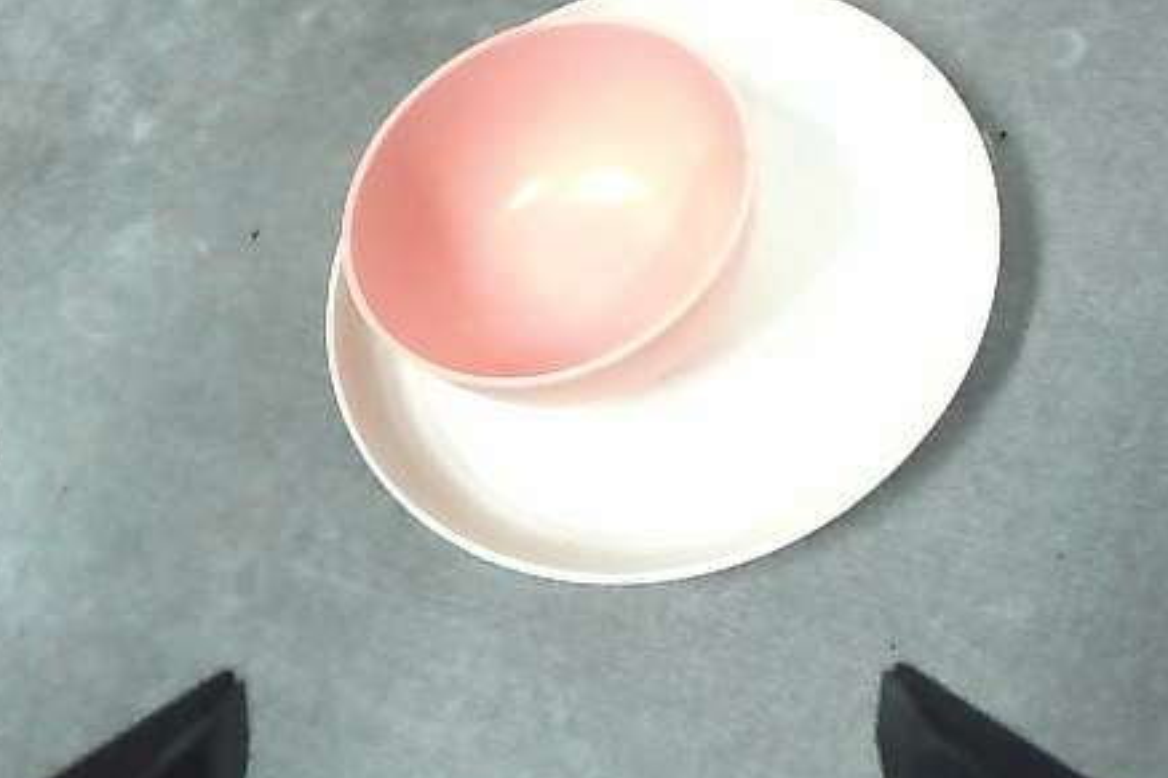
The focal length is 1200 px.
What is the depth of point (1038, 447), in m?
0.324
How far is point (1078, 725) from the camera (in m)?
0.294
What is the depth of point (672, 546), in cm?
32.8
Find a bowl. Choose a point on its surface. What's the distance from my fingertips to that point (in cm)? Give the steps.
Where the fingertips would meet: at (568, 708), depth ≈ 12.3 cm
Bowl: at (543, 193), depth ≈ 39.7 cm
Ahead = object depth − fingertip depth = 39.7 − 12.3 = 27.4 cm
Right of the fingertips ≈ -0.6 cm
Down from the fingertips ≈ -10.4 cm
Distance = √(ahead² + right² + down²) = √(27.4² + (-0.6)² + (-10.4)²) = 29.3 cm
